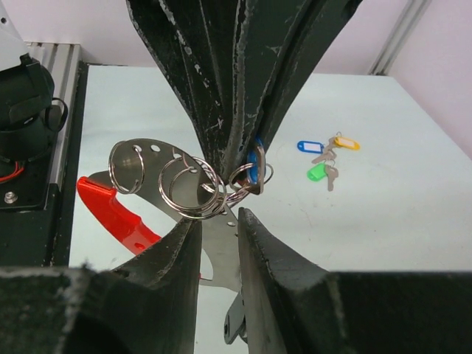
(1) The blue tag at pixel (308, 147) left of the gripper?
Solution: no
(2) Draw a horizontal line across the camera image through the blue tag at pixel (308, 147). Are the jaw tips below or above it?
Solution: below
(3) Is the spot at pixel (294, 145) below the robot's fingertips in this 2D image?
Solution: no
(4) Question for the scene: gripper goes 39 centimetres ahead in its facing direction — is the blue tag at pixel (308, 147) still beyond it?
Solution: no
